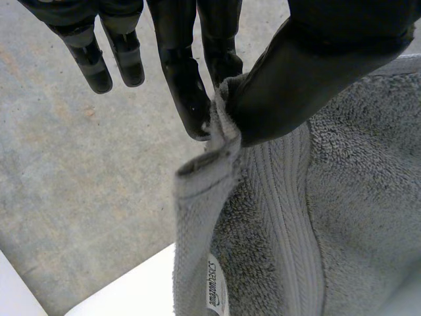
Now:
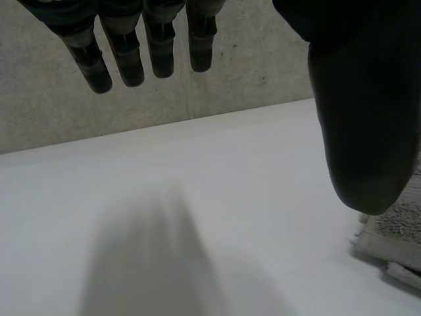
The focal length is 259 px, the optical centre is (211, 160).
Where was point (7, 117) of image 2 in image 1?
[99, 256]
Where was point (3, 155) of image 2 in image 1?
[103, 289]
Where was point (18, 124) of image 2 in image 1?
[108, 258]
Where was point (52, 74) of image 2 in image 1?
[124, 208]
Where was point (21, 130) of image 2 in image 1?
[111, 263]
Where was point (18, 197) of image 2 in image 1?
out of view
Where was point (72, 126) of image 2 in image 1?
[148, 243]
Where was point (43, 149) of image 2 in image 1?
[132, 272]
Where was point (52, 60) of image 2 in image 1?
[122, 198]
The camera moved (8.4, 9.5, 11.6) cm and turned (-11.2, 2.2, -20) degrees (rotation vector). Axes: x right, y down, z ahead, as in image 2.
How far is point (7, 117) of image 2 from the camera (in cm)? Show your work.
Match in image 1: (99, 256)
Lens distortion: small
Corrected for the turn = (99, 256) rotated by (11.2, -2.2, 20) degrees = (74, 160)
Shift in x = 74 - 7 = 67 px
Pixels from centre = 74 - 211 = -137 px
Depth = (focal length * move right - pixels from centre * move ahead) / shift = (259 * 8.4 - (-137) * 11.6) / 67 = (2175.6 - (-1589.2)) / 67 = 3764.8 / 67 = 56.2 cm
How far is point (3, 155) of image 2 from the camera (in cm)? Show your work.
Match in image 1: (103, 289)
Lens distortion: small
Corrected for the turn = (103, 289) rotated by (11.2, -2.2, 20) degrees = (70, 190)
Shift in x = 70 - 3 = 67 px
Pixels from centre = 70 - 211 = -141 px
Depth = (focal length * move right - pixels from centre * move ahead) / shift = (259 * 8.4 - (-141) * 11.6) / 67 = (2175.6 - (-1635.6)) / 67 = 3811.2 / 67 = 56.9 cm
